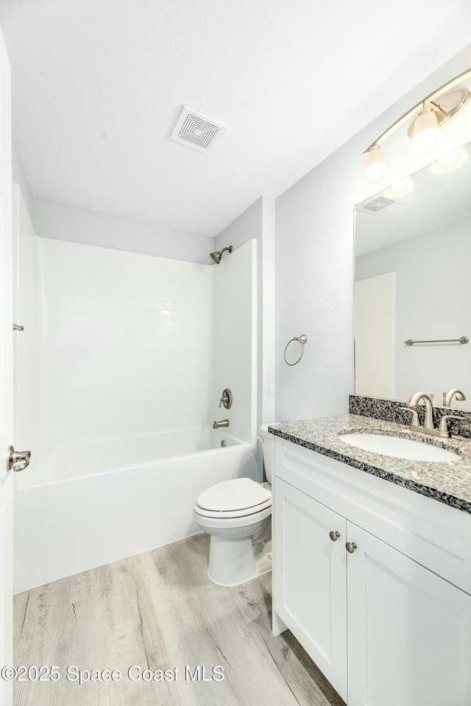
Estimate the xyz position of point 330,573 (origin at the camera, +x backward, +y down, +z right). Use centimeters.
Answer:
(-98, 70, 30)

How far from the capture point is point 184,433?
9.30ft

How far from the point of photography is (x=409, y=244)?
1375 mm

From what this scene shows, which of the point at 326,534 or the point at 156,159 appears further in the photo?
the point at 156,159

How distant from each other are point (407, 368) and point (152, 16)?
1.67 metres

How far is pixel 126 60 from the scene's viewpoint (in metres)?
1.25

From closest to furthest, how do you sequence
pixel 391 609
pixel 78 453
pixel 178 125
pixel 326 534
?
1. pixel 391 609
2. pixel 326 534
3. pixel 178 125
4. pixel 78 453

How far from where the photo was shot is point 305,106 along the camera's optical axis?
146 centimetres

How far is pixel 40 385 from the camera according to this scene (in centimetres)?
232

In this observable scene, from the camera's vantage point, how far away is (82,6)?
41.8 inches

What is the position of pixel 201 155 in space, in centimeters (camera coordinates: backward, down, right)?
(-183, -117, -20)

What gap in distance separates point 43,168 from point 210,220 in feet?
4.11

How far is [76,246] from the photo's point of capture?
2436mm

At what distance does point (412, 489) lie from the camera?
28.6 inches

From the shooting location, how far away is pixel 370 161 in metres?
1.42

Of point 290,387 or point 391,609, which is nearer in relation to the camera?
point 391,609

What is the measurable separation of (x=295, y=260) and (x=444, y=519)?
1.71 meters

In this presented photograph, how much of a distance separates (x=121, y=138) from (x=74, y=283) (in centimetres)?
118

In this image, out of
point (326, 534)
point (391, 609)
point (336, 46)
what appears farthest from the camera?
point (336, 46)

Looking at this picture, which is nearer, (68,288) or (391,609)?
(391,609)

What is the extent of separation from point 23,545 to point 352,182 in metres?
2.57

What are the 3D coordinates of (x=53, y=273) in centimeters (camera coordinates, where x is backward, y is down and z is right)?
(-237, -61, -140)

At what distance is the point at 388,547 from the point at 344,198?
1633 mm
